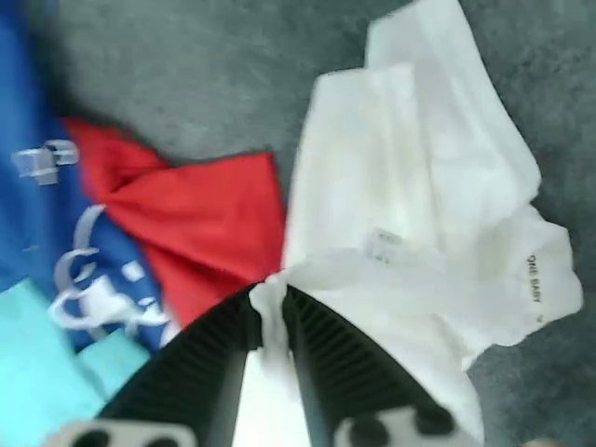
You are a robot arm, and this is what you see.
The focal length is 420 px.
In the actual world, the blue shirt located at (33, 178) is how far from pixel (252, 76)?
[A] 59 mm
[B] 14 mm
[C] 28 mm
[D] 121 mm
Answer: D
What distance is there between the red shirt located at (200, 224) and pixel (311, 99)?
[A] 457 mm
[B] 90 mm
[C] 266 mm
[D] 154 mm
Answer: B
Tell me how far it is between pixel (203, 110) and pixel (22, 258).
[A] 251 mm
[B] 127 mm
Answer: B
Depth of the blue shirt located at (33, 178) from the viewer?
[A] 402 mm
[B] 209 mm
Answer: B
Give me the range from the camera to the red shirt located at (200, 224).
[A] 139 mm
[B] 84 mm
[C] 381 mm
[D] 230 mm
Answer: D
